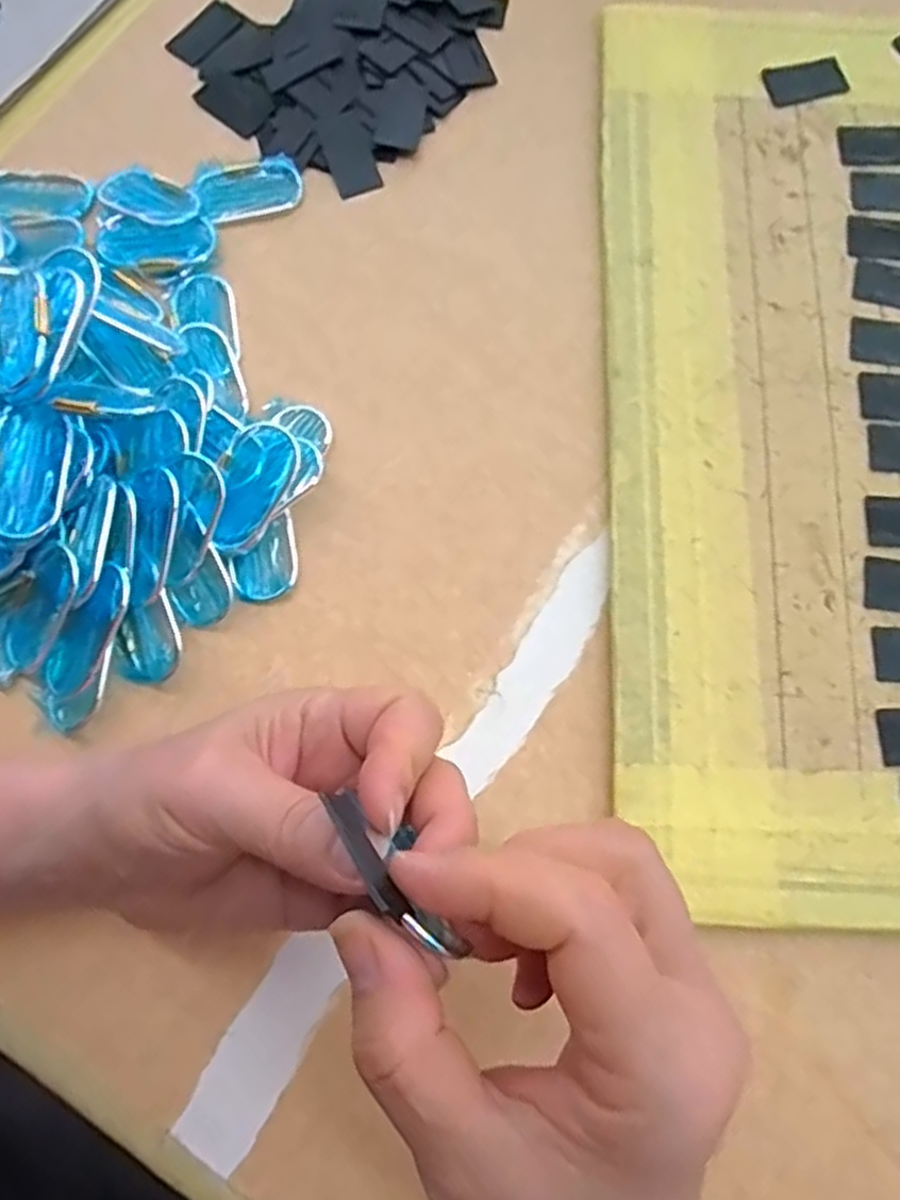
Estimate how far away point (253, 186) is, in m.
0.396
